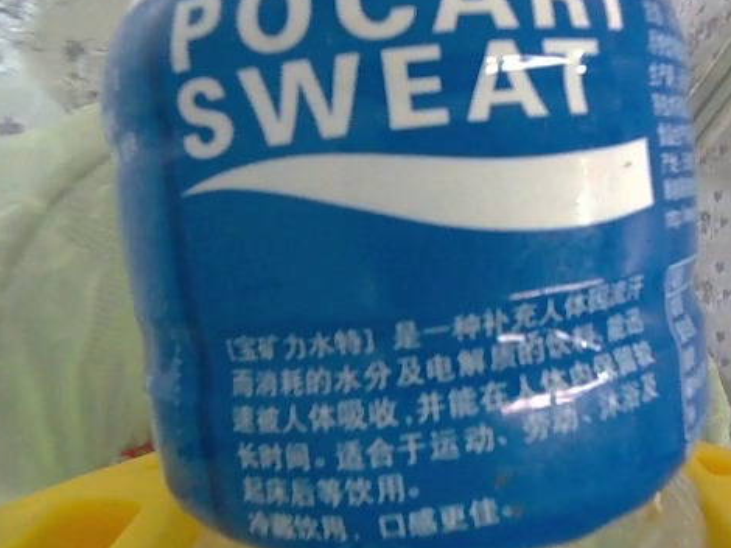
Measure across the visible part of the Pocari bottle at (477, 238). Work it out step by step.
Actual span ≈ 6.3 cm
Opposite edges: (127, 244), (696, 235)
Span in the image = √((696 − 127)² + (244 − 235)²) = 569 px
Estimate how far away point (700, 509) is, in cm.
6.9
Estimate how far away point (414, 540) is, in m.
0.05
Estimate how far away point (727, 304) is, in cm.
73.6
